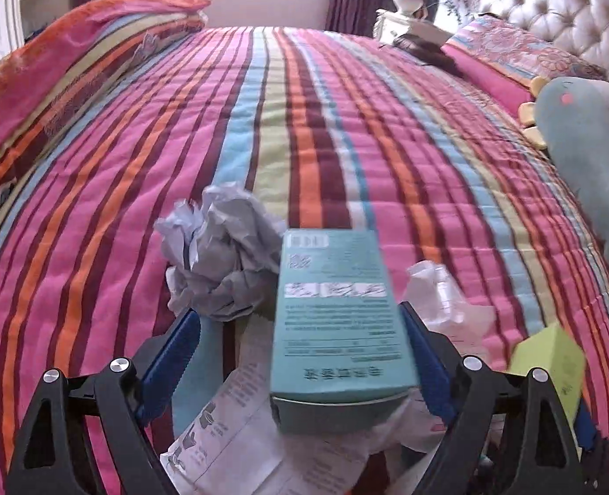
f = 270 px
[request] Depth of pixel (107, 252) from the viewer?
[reply] Its depth is about 167mm.
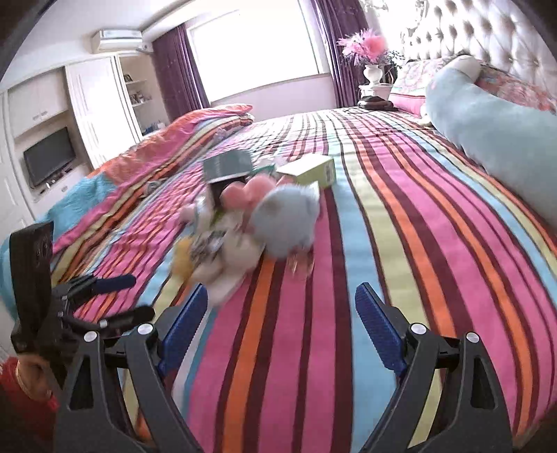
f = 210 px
[request] Depth of pixel (423, 183) from the viewer?
[reply] Its depth is about 306mm.
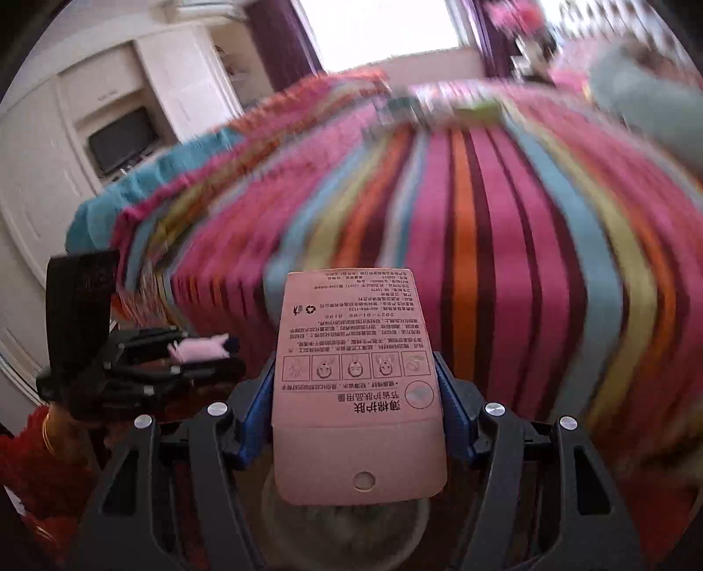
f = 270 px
[request] Depth of pixel (474, 460) from the viewer?
[reply] Its depth is about 61mm.
